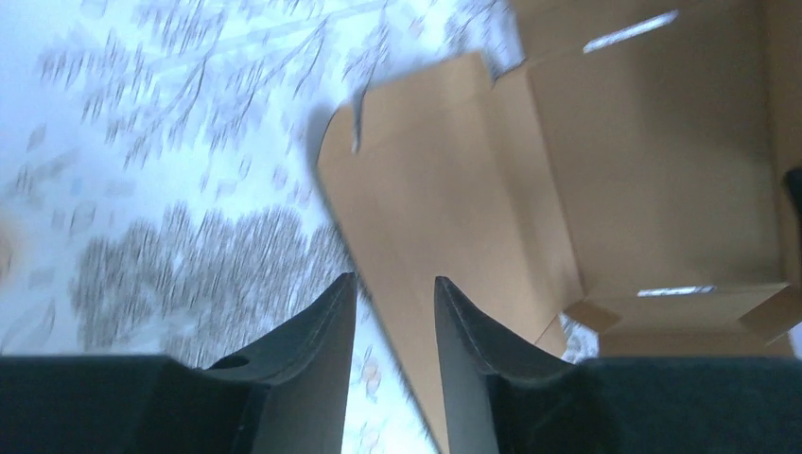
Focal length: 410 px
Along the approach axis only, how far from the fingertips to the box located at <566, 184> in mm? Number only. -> 151
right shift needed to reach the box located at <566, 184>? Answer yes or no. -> yes
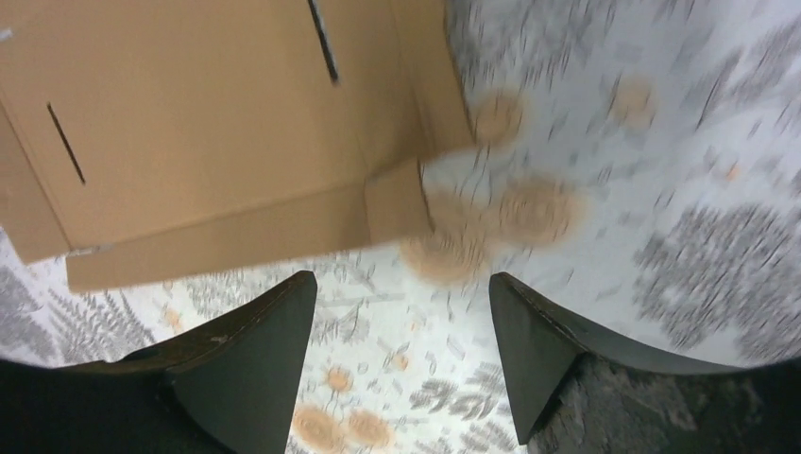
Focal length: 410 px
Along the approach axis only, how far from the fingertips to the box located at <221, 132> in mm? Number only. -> 81
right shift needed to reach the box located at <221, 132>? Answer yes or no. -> no
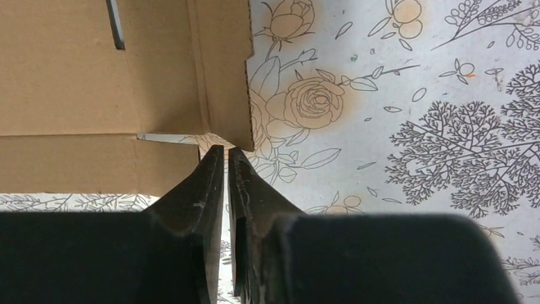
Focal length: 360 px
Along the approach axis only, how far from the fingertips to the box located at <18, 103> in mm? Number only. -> 32
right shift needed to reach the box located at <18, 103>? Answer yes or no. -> no
